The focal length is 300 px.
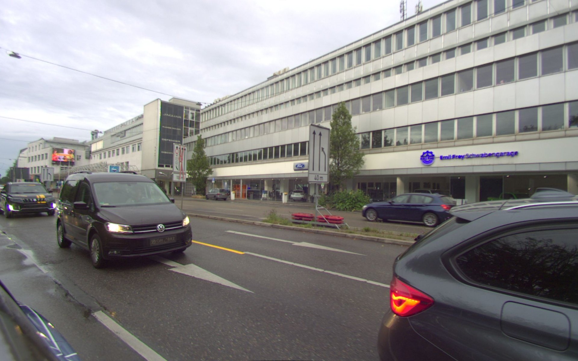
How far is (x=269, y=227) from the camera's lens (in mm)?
10592

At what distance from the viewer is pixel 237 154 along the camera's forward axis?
50.5m

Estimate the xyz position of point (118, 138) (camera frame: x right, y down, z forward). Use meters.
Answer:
(-44.11, -10.54, 79.67)

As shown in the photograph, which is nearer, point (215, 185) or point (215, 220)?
point (215, 220)

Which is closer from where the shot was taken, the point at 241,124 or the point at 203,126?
the point at 241,124

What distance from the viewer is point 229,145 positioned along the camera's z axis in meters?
48.7

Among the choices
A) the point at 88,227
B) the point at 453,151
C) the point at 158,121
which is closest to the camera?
the point at 88,227

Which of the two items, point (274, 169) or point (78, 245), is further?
point (274, 169)

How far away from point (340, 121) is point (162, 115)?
150 ft

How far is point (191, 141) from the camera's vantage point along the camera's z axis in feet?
198

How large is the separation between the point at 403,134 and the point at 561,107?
35.9ft

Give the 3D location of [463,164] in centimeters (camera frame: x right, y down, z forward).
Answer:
(1319, -109, 2214)

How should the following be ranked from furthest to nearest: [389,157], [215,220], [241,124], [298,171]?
[241,124], [298,171], [389,157], [215,220]

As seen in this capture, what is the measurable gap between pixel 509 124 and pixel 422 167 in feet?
30.1

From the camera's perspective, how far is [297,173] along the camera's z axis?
36.0m

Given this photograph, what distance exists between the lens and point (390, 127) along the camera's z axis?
26.8 m

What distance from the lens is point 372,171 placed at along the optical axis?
28.1m

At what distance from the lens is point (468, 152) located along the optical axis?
2193 cm

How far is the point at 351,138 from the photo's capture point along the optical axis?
1053 inches

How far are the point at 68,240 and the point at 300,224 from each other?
268 inches

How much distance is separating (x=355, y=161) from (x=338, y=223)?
20.4 metres

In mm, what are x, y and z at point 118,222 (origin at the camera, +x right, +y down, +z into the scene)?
(-2922, 740, 5288)

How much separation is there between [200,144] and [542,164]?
144 ft
